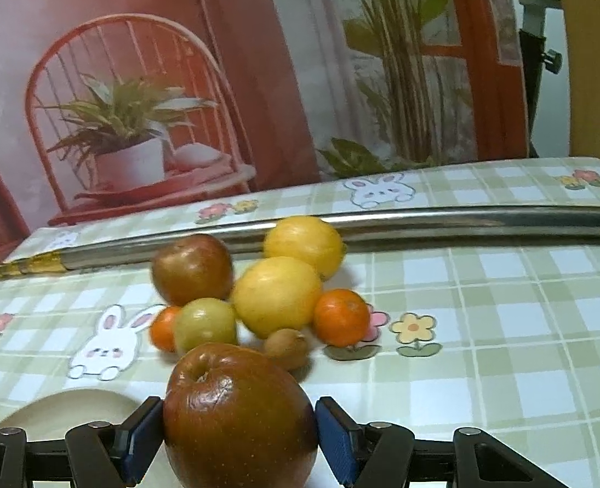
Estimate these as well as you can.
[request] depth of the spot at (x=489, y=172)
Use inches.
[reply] 17.5 in
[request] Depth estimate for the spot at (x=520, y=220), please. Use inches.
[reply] 12.2 in
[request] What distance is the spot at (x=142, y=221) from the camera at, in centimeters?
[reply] 53.4 cm
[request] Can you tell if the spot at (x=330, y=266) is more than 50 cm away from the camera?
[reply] no
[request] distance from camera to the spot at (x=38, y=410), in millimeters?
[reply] 228 mm
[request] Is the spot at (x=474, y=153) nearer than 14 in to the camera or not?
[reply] no
